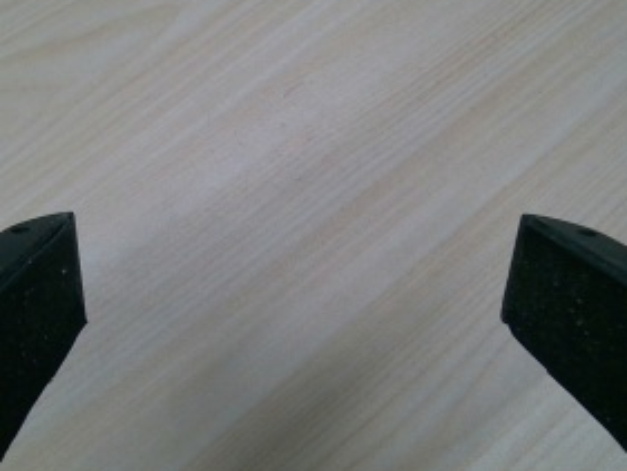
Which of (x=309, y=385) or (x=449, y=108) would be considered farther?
(x=449, y=108)

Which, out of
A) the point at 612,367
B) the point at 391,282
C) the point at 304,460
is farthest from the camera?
the point at 391,282

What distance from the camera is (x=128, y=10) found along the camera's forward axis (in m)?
0.18

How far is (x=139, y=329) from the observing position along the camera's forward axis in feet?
0.45

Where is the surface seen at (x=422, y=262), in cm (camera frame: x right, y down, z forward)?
(3.3, 0.8, 15.3)

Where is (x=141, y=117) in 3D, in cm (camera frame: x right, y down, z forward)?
(-6.0, -4.1, 16.3)

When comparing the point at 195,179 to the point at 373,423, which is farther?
the point at 195,179

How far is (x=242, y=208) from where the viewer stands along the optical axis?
0.504ft

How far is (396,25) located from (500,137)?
59 millimetres

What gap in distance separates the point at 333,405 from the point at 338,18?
14.0 centimetres

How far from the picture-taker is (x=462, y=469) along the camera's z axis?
0.13m

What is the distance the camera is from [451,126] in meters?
0.17

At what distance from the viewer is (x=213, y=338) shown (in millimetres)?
138

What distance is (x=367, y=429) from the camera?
0.13 metres

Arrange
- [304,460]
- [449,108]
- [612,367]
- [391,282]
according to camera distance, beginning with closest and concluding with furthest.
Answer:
[612,367] → [304,460] → [391,282] → [449,108]

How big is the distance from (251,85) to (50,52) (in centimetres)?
7.7

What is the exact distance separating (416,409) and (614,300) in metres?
0.07

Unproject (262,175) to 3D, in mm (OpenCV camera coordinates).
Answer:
(-17, -20, 159)

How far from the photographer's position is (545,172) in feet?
0.55

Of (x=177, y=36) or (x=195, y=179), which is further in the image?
(x=177, y=36)

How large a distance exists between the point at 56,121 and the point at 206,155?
5.5cm

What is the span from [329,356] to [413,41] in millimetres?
121

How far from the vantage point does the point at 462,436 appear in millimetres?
134
